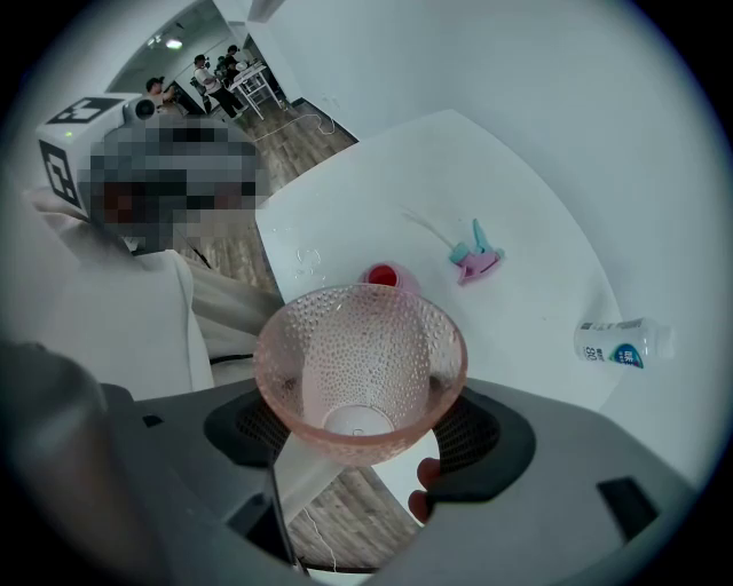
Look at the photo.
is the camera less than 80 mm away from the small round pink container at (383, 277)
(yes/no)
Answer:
No.
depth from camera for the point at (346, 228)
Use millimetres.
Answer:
Roughly 309 mm.
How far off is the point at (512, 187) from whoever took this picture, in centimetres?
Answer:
Roughly 25.5 cm.
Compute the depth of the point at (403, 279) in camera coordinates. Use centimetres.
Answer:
Roughly 13.0 cm.
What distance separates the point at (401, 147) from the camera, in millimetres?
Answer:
Roughly 320 mm.
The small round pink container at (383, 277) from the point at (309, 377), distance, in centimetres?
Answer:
Roughly 8.4 cm.
